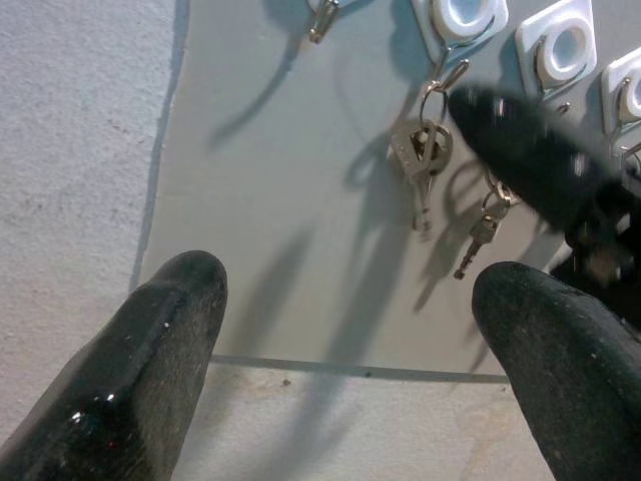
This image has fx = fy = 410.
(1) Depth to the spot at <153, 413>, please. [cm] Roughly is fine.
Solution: Approximately 6 centimeters.
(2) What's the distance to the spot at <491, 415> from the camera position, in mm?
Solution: The spot at <491, 415> sits about 328 millimeters away.
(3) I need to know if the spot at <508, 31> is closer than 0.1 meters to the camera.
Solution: no
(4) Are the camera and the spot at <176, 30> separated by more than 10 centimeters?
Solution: yes
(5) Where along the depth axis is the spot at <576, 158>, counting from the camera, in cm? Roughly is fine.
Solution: Roughly 15 centimeters.
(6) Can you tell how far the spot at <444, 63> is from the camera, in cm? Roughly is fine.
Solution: Depth: 20 centimeters.
